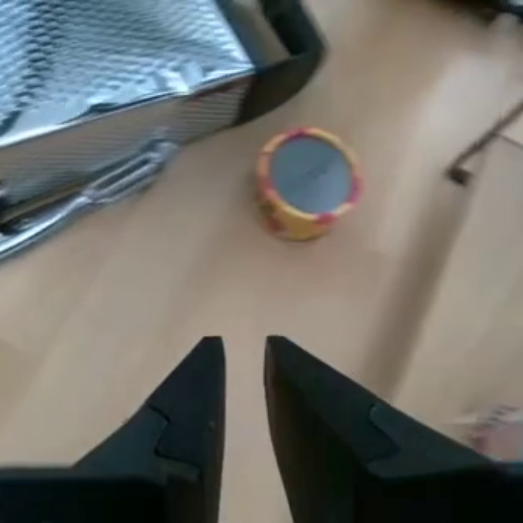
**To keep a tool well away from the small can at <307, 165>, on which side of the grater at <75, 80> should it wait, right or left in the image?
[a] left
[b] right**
a

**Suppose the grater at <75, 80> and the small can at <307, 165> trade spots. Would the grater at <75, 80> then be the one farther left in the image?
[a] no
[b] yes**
a

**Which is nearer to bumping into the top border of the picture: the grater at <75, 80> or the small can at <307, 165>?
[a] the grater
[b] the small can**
a

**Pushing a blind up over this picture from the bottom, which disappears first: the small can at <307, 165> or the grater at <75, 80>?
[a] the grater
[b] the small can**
b

